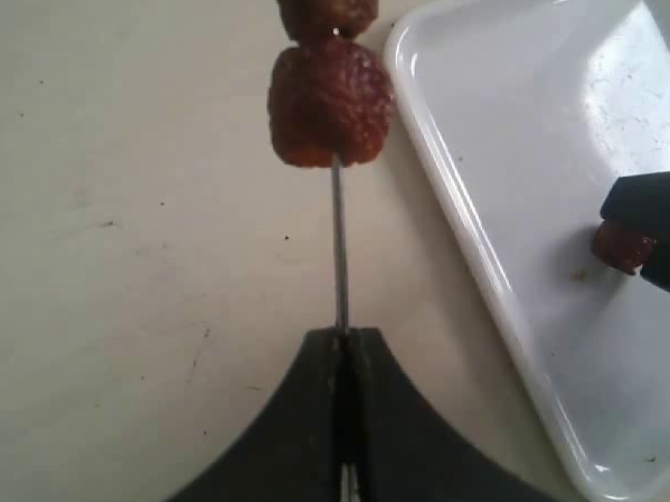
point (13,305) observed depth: 215 mm
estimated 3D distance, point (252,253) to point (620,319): 191 mm
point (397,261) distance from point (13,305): 160 mm
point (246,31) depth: 249 mm
